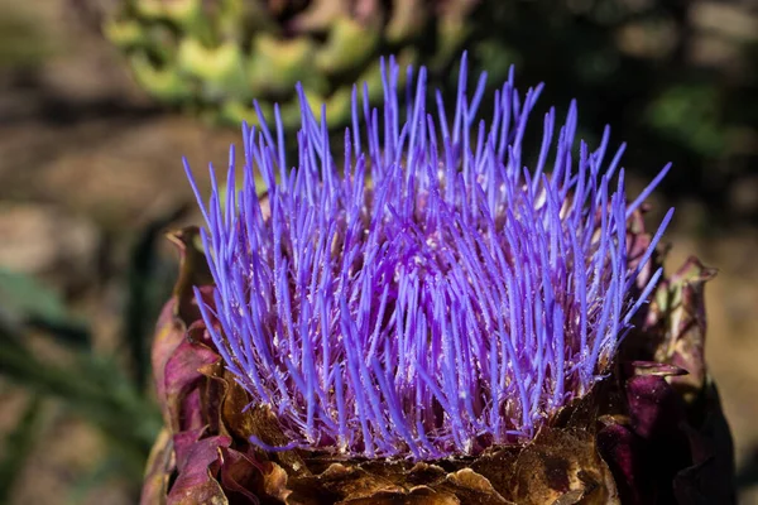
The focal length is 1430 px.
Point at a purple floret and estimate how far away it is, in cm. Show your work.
Pixel: (422, 272)
Edge pixels: (202, 309), (657, 237)
Size in pixels = sqrt((657 - 202)^2 + (309 - 237)^2) = 461 px
Real size ≈ 7.2 cm
Distance = focal length * real size / size in pixels = 1430 * 7.2 / 461 = 22.3 cm
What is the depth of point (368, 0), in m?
0.292
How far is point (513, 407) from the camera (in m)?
0.217
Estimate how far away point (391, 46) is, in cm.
29.8
